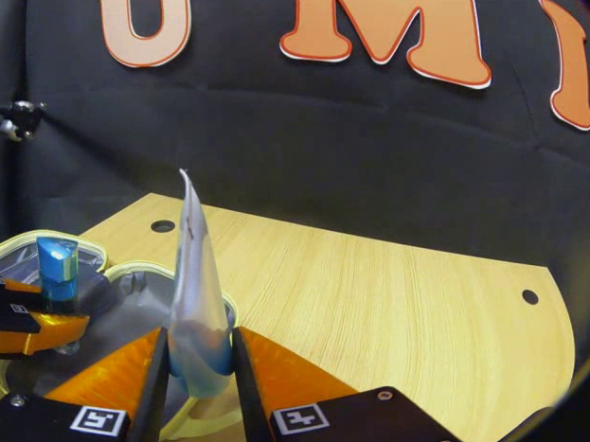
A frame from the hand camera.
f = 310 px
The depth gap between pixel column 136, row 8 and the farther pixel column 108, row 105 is 15.0 cm.
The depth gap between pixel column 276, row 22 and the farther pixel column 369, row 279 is 12.5 cm.
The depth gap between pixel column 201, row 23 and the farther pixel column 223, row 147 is 15.5 cm.
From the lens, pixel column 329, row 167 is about 57.4 cm away.
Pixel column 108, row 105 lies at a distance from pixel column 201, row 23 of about 33.9 cm.
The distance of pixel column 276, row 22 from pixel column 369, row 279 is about 53.5 cm.
